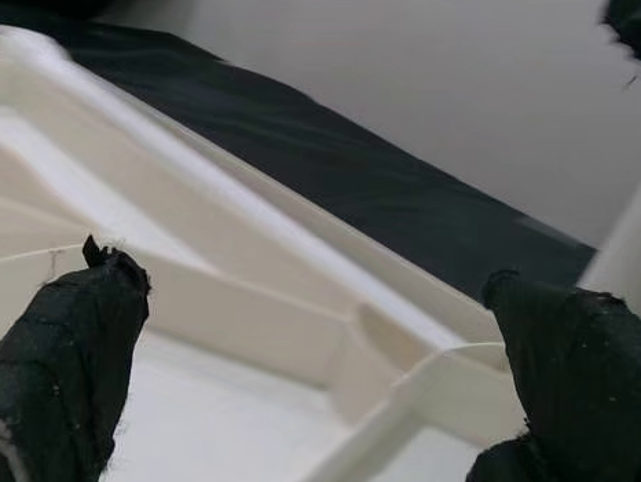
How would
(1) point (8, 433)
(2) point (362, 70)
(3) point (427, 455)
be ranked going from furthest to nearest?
1. (2) point (362, 70)
2. (3) point (427, 455)
3. (1) point (8, 433)

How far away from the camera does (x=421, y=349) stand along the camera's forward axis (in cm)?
23.3

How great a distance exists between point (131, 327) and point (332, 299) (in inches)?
6.33

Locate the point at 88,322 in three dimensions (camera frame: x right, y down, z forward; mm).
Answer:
(-32, 11, 76)

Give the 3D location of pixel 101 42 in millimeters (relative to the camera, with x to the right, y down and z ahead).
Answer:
(-299, -271, 740)

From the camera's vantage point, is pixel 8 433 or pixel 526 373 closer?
pixel 8 433

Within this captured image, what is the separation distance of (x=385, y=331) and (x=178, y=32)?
0.80m

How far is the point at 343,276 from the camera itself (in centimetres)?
26.1

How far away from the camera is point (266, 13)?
0.84 metres

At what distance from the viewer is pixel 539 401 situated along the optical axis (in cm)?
8.8

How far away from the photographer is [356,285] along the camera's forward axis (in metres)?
0.26

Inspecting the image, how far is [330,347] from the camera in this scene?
0.791ft

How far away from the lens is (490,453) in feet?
0.31

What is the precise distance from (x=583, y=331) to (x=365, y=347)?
163 millimetres

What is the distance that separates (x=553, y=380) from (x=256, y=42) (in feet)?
2.76

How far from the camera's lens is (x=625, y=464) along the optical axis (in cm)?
7.1

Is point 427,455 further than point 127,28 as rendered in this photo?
No

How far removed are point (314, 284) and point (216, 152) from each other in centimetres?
12.3

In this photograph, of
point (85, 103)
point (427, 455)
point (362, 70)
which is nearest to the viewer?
point (427, 455)

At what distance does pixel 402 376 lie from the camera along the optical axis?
0.23 meters

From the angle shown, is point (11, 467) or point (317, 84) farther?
point (317, 84)

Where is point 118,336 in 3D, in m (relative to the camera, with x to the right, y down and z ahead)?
(-0.032, 0.015, 0.088)
